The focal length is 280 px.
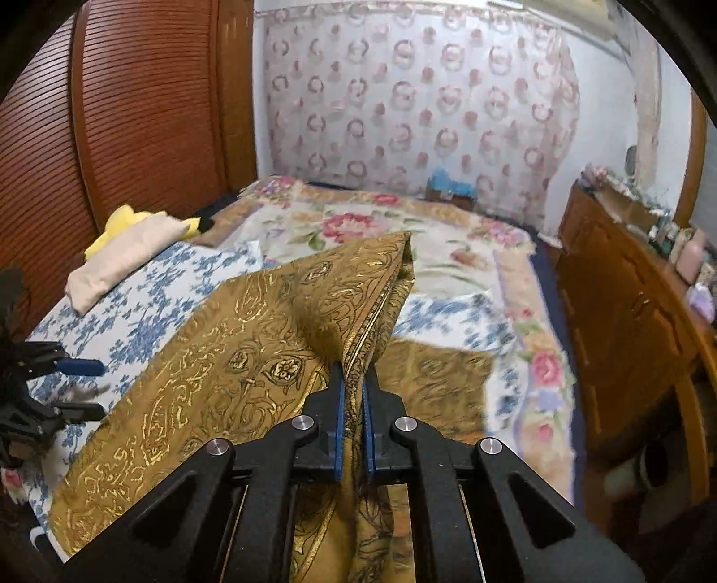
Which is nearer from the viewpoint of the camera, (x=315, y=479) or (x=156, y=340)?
(x=315, y=479)

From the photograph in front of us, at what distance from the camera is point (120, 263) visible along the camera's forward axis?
32.8 cm

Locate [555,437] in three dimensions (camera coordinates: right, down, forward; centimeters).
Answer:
(42.8, 29.2, 40.4)

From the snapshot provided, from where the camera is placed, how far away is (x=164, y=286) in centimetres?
32.5

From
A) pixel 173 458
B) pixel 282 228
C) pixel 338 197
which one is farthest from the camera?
pixel 338 197

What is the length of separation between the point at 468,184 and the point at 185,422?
1.937m

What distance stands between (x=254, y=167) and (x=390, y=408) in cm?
241.9

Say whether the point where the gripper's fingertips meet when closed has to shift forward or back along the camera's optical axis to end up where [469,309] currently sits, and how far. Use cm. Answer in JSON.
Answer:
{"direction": "forward", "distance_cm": 17.5}

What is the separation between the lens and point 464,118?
1.416m

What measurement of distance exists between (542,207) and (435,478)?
206.6 centimetres

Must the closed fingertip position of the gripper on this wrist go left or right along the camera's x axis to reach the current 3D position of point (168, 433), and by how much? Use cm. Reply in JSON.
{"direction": "left", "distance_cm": 13.7}

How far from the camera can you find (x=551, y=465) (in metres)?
0.358

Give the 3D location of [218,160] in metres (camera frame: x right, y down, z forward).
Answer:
(-0.666, -0.686, 1.143)

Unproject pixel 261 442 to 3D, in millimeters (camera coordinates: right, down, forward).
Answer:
(-25, 41, 68)

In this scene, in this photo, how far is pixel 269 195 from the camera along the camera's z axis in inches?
49.04

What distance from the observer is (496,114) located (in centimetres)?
130.2

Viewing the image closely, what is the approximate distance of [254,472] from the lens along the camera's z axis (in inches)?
2.20

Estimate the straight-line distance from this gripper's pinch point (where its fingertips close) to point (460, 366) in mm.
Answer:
117

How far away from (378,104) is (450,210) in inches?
40.04

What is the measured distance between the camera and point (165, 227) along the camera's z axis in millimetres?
401

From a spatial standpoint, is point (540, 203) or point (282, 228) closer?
point (282, 228)

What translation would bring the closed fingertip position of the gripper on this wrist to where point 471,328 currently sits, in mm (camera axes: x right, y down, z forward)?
(129, -3, 150)

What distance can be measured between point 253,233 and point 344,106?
1322 millimetres

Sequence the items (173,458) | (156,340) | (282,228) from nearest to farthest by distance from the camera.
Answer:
(173,458)
(156,340)
(282,228)

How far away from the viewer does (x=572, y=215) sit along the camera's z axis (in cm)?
136.5

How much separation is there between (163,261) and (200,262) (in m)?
0.079

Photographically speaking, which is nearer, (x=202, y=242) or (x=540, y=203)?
(x=202, y=242)
